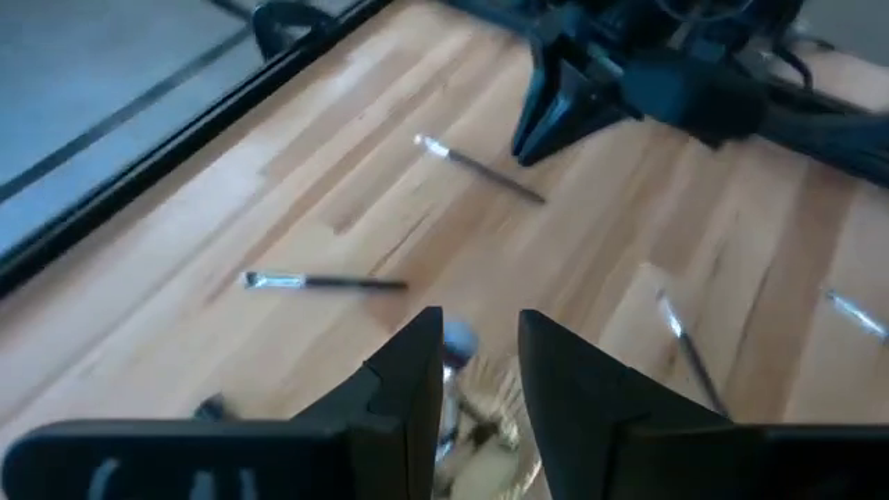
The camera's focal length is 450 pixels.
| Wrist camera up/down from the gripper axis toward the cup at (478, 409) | down |
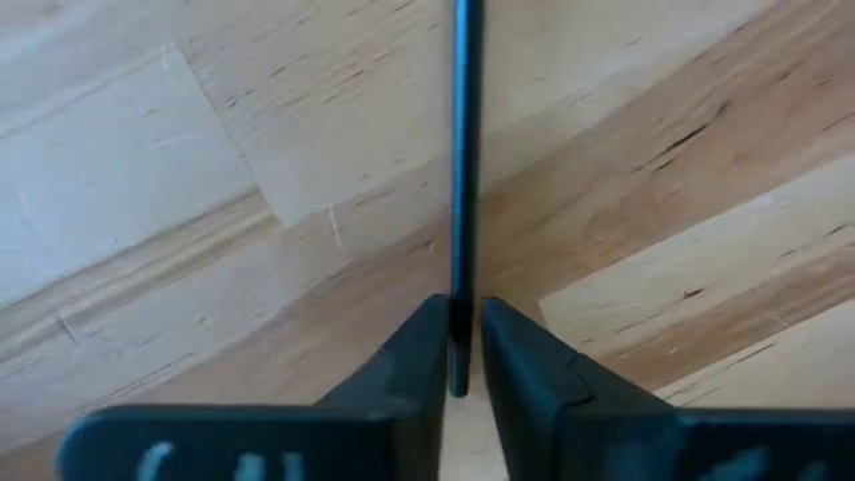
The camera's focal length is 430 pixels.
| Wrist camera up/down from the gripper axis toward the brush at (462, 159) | up |
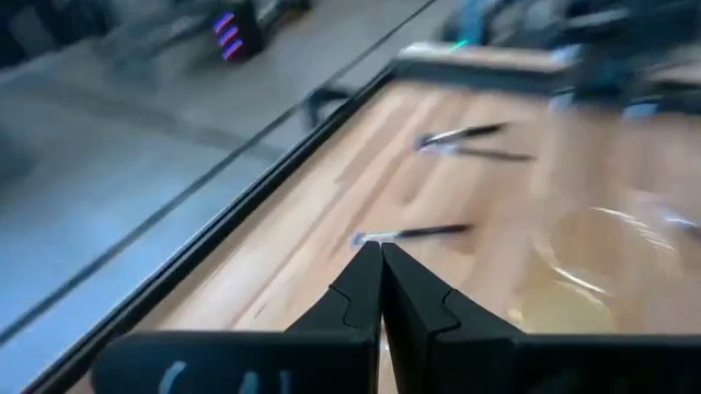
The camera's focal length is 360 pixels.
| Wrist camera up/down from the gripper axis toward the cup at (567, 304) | down |
